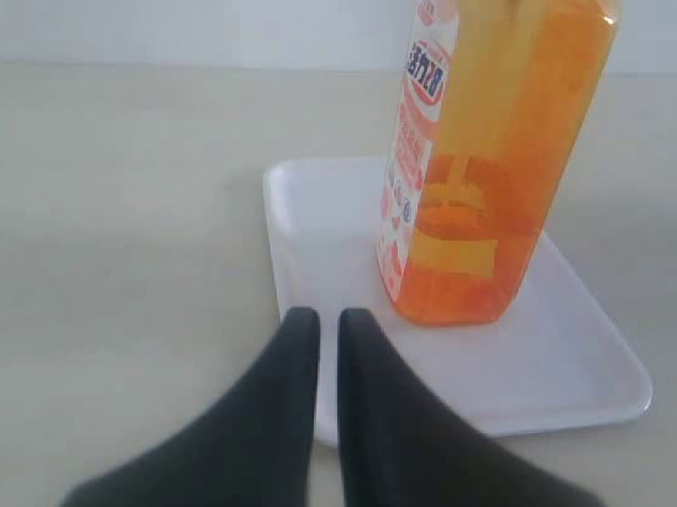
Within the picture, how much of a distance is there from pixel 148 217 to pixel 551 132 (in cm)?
28.2

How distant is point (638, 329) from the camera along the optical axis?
1.245 feet

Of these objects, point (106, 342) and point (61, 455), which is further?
point (106, 342)

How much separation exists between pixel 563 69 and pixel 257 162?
290 mm

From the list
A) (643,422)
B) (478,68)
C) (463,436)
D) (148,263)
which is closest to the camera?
(463,436)

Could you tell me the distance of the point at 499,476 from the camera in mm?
70

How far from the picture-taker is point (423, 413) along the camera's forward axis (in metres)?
0.086

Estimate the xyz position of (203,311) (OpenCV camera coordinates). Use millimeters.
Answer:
(-81, 35, 369)

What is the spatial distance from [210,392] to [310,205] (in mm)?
178

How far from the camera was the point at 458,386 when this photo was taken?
0.337 m

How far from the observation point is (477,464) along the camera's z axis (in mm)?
73

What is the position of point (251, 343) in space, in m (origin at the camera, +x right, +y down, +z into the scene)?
(-0.050, 0.051, 0.353)

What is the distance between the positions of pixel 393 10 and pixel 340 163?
23.1cm

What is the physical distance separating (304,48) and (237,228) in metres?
0.304

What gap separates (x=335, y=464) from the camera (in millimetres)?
297

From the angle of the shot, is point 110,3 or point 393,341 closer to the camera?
point 393,341

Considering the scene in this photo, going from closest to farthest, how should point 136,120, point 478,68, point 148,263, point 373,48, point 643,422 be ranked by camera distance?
1. point 478,68
2. point 643,422
3. point 148,263
4. point 136,120
5. point 373,48

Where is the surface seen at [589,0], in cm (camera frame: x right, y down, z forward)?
(10.8, -10.9, 25.7)

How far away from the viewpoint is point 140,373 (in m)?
0.332

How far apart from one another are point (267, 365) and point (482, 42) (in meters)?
0.209

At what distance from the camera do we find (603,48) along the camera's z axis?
0.269 m

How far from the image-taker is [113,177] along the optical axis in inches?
18.71
